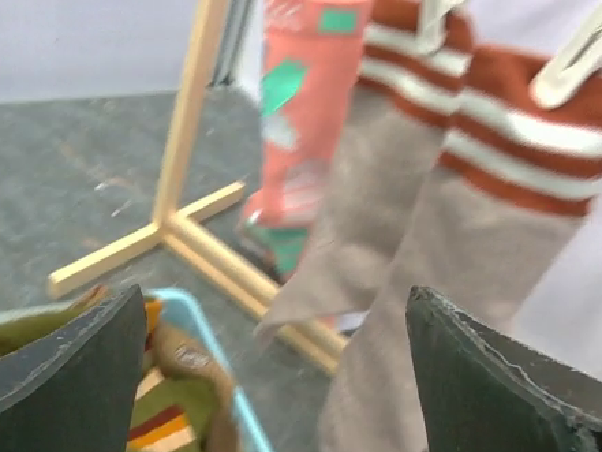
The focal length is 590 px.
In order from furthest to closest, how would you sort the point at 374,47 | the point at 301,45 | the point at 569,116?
the point at 301,45 > the point at 374,47 > the point at 569,116

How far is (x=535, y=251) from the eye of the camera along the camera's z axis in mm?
250

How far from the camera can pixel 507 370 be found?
0.092m

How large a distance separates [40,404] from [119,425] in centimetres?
4.2

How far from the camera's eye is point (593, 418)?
0.068m

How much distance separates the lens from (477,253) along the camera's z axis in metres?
0.260

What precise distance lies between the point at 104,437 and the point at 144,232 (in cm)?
50.3

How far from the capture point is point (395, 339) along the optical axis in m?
0.316

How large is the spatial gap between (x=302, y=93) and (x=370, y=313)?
6.15 inches

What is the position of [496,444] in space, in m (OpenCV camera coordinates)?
(0.030, 0.033, 0.090)

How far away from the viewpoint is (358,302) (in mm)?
371

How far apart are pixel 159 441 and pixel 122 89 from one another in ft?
2.217

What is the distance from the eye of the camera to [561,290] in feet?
2.152

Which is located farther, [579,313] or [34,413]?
[579,313]

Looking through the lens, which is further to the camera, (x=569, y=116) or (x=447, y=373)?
(x=569, y=116)

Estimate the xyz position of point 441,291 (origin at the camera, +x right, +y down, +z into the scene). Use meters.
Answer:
(0.066, 0.031, 0.281)

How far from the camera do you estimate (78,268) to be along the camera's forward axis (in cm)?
53.6

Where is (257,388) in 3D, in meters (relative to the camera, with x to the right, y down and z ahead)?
(-0.039, 0.145, 0.523)

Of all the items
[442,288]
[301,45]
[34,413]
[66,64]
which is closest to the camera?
[34,413]

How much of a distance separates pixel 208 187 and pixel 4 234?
0.247 m

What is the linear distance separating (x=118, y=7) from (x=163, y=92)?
0.432ft

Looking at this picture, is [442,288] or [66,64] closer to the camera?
[442,288]

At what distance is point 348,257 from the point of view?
366mm
